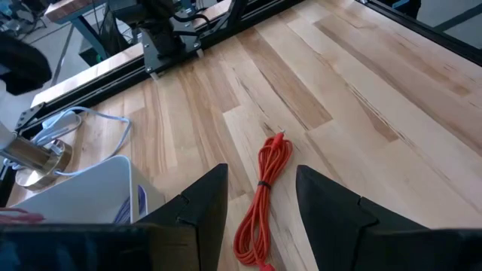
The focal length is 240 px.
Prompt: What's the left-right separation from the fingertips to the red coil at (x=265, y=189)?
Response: 1.5cm right.

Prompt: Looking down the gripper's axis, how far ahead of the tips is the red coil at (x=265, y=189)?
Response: About 14.3cm along the axis.

